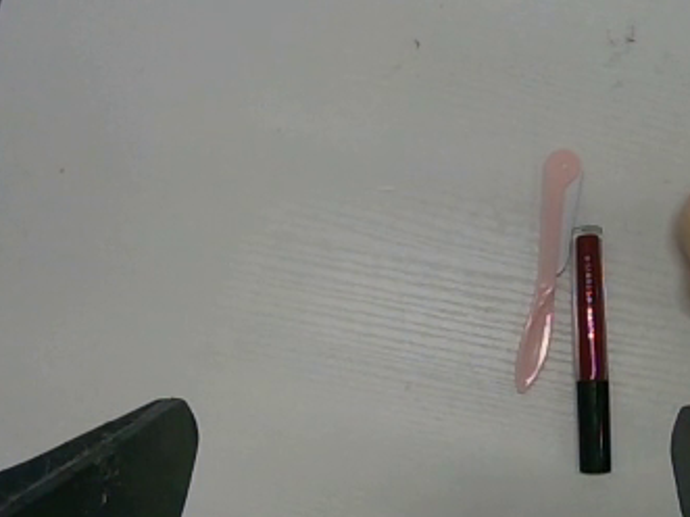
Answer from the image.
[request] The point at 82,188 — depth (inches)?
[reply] The point at 82,188 is at a depth of 15.1 inches.
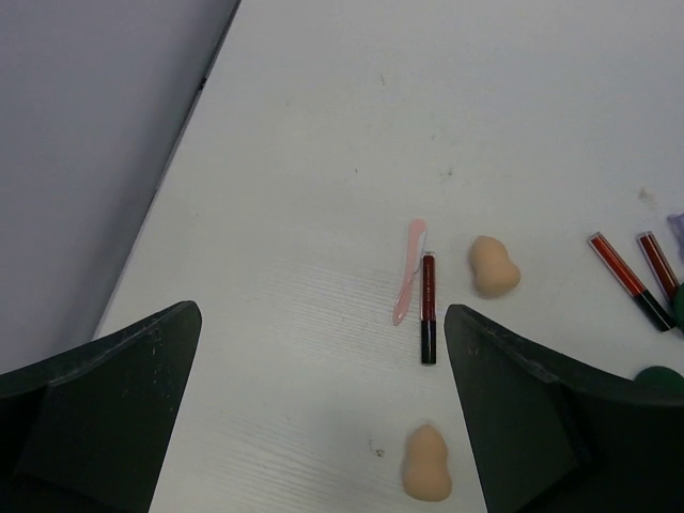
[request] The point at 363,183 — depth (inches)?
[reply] The point at 363,183 is at a depth of 16.7 inches.
